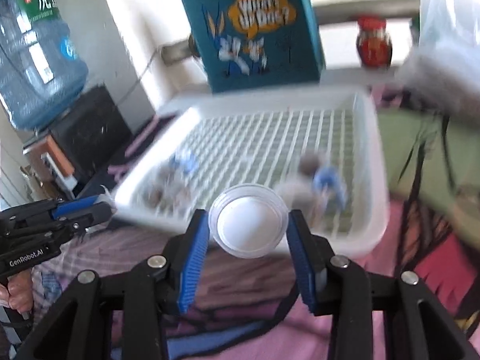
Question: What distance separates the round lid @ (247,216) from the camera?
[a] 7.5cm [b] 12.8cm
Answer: b

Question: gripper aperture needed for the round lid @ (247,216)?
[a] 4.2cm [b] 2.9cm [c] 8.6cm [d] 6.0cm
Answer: a

